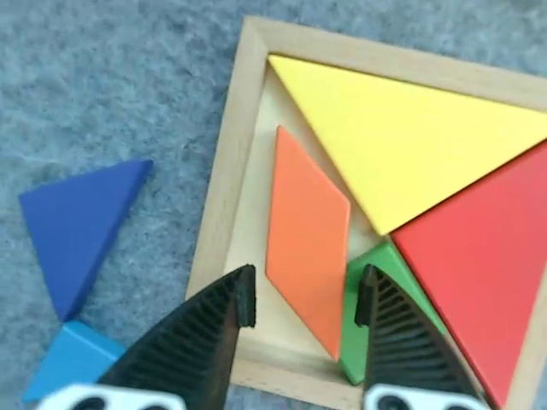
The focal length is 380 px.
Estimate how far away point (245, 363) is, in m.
0.131
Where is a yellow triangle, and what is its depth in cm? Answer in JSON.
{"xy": [402, 144], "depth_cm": 12.4}
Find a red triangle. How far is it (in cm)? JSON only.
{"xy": [486, 265], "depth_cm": 12.4}
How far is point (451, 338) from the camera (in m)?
0.128
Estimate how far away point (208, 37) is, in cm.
13.3
